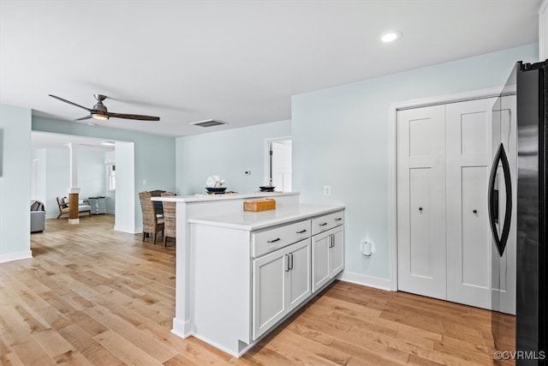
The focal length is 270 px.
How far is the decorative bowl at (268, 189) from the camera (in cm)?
341.4
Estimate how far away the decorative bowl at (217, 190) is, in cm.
262.9
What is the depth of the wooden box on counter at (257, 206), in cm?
249.2
